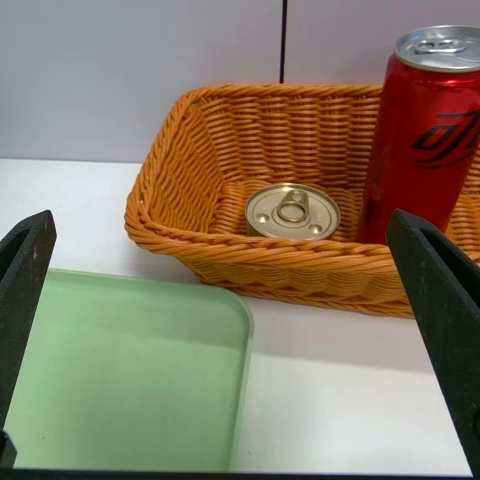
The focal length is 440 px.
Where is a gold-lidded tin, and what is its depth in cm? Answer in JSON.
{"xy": [293, 212], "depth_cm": 30.9}
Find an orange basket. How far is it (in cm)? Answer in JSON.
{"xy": [251, 137], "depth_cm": 38.0}
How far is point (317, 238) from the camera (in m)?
0.287
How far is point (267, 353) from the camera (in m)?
0.284
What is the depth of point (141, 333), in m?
0.301
